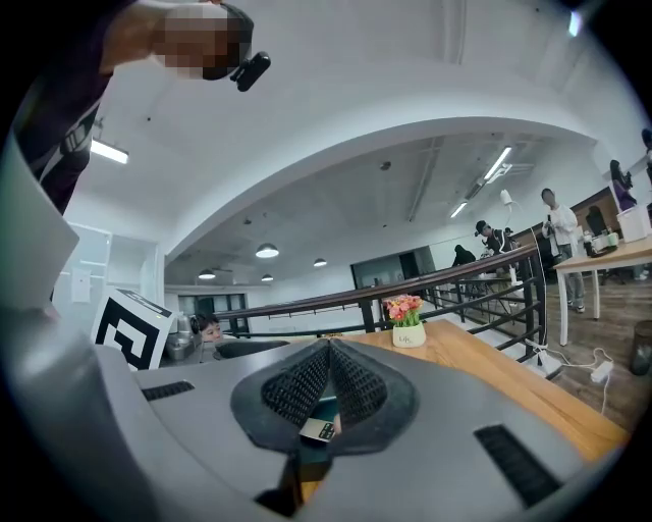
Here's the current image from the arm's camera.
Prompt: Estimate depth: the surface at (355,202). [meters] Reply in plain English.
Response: The surface at (355,202) has a depth from the camera of 4.569 m.

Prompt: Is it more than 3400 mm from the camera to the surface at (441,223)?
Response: Yep

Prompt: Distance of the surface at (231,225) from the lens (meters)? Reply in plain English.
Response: The estimated depth of the surface at (231,225) from the camera is 4.378 m.

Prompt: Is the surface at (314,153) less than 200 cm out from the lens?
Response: Yep

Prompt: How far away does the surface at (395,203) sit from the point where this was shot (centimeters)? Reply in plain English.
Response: From the lens, the surface at (395,203) is about 487.3 cm away.

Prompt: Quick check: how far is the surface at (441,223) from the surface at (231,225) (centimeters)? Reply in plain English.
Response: The surface at (441,223) and the surface at (231,225) are 825.8 cm apart.

